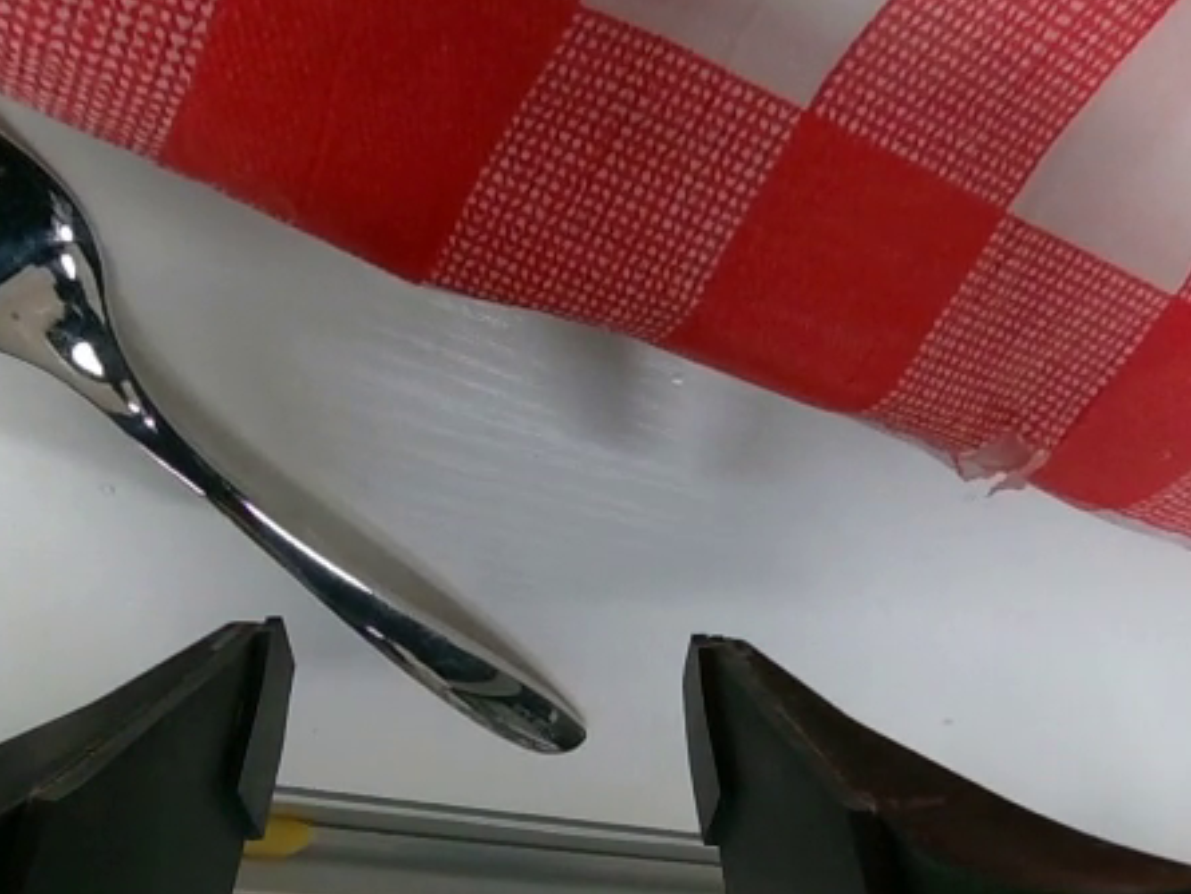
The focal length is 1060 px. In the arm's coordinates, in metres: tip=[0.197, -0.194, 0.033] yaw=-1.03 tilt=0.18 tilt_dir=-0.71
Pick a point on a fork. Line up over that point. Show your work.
Fork: pixel (68, 338)
Where the gripper would land: (457, 524)
Gap right in the image ~ -0.047 m
Gap up in the image ~ 0.042 m
Image right, in the arm's axes = (cos(yaw), sin(yaw)) = (cos(-1.03), sin(-1.03)) = (0.515, -0.857)
Image up, in the arm's axes = (-sin(yaw), cos(yaw)) = (0.857, 0.515)
Move = gap right * image right + gap up * image up = -0.047 * (0.515, -0.857) + 0.042 * (0.857, 0.515) = (0.012, 0.062) m
New position = tip + move = (0.197, -0.194) + (0.012, 0.062) = (0.209, -0.132) m
Length of the move = sqrt(0.012**2 + 0.062**2) = 0.063 m
Lined up before the move (within 0.02 m)? 0.063 >= 0.02, so no
